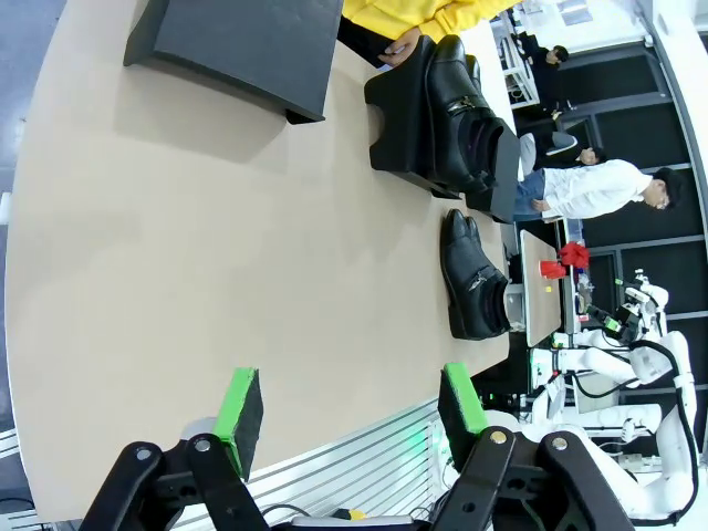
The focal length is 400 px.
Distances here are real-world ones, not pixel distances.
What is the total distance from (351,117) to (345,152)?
0.216ft

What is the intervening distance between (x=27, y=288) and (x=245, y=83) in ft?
0.853

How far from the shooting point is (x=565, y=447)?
0.096 metres

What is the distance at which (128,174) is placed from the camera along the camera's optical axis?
303 millimetres

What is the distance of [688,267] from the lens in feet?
10.060

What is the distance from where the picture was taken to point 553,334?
2438 mm

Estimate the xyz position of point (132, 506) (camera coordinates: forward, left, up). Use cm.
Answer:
(8.1, 5.8, -6.2)

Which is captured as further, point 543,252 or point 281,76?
point 543,252

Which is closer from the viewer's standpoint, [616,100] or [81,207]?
[81,207]

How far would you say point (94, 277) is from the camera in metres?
0.273

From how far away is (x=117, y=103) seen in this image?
11.50 inches

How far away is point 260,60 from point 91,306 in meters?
0.271

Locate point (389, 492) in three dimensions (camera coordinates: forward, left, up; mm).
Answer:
(825, -85, -508)

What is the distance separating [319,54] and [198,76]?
0.444 ft

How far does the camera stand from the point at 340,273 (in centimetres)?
52.8

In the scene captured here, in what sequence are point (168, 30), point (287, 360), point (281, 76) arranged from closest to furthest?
point (168, 30) < point (281, 76) < point (287, 360)

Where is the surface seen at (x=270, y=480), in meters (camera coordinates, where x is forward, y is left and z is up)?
(0.558, 0.128, -0.325)

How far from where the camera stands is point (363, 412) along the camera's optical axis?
21.21 inches

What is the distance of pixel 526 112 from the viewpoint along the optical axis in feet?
12.595

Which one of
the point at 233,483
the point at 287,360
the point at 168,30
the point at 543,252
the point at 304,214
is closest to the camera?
the point at 233,483

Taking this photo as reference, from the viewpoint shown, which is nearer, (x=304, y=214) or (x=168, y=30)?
(x=168, y=30)

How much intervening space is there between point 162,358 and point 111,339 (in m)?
0.051

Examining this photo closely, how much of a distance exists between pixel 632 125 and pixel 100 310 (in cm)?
441.7
